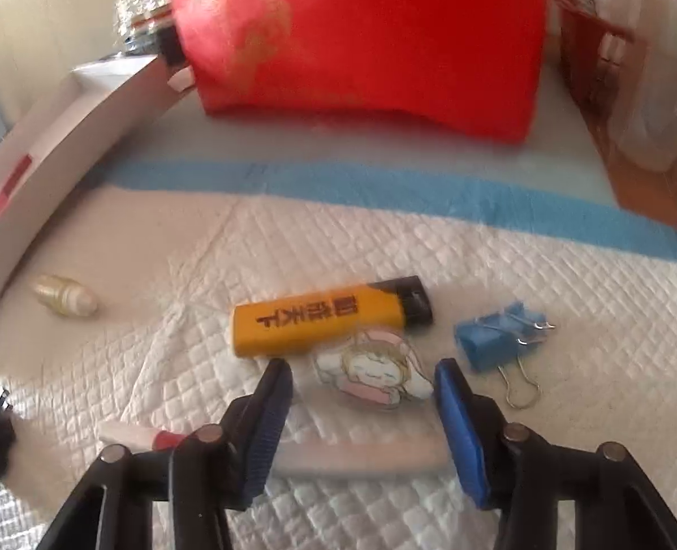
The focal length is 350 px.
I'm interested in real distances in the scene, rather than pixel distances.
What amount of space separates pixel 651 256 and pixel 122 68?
0.459 meters

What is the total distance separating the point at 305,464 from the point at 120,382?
94 mm

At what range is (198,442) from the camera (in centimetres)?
7.2

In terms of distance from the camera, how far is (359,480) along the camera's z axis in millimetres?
104

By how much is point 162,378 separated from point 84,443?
5.6 centimetres

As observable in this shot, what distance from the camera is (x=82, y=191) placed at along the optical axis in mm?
233

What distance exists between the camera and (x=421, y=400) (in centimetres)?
11.8

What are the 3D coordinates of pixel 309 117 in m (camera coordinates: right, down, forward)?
(-0.023, -0.118, 0.243)

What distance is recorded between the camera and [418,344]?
13.1 cm

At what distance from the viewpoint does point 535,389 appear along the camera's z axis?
0.113m

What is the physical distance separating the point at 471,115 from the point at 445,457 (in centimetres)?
17.9

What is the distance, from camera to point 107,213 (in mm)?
208

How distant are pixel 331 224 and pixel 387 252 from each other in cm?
3.3

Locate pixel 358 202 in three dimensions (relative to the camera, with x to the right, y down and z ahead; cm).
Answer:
(1.1, -3.8, 18.2)

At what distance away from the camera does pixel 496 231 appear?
160 millimetres

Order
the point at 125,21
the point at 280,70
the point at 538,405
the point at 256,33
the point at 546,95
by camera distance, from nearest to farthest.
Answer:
the point at 538,405, the point at 256,33, the point at 280,70, the point at 546,95, the point at 125,21

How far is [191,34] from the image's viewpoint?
196mm

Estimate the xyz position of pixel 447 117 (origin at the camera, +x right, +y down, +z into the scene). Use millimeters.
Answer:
(63, -94, 184)

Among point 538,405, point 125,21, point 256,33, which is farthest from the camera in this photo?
point 125,21

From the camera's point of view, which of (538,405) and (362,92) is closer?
(538,405)

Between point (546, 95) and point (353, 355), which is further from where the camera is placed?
point (546, 95)

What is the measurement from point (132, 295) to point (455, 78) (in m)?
0.209

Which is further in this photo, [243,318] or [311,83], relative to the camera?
[311,83]
